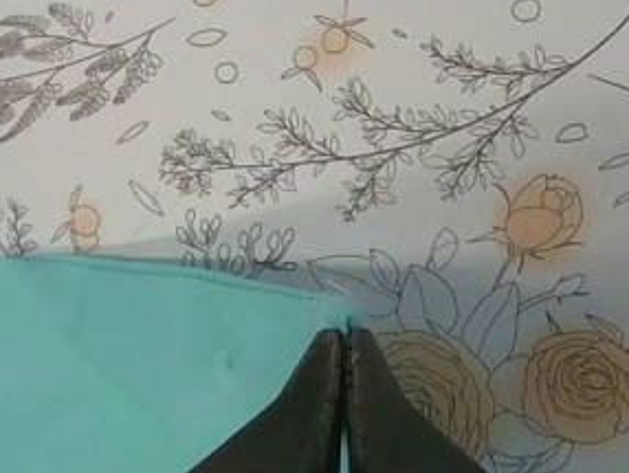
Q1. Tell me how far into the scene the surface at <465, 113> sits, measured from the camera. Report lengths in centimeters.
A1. 20.2 cm

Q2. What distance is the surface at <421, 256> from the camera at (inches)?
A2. 8.2 in

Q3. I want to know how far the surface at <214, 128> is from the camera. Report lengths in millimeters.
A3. 230 mm

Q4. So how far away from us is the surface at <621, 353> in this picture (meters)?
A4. 0.190 m

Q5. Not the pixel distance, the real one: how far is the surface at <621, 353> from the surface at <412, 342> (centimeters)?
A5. 4.9 cm

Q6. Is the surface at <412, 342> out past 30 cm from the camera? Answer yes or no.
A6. no

